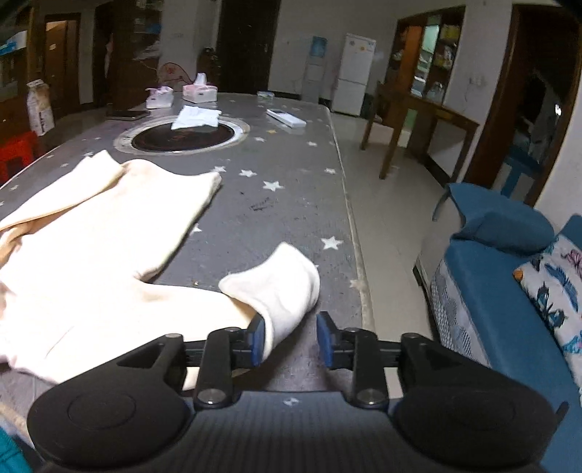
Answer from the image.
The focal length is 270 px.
**Question:** Check which of the point at x=413, y=171 and the point at x=288, y=182 is farther from the camera.
**Answer:** The point at x=413, y=171.

**Question:** Give me the range from the camera to the point at x=288, y=371. [metres]
**Answer:** Around 0.184 m.

**Question:** From the camera's point of view, which is nearer: the point at x=148, y=313 or the point at x=129, y=178?
**Answer:** The point at x=148, y=313.

**Question:** The point at x=283, y=224 and the point at x=463, y=329: which is further from the camera?
**Answer:** The point at x=463, y=329.

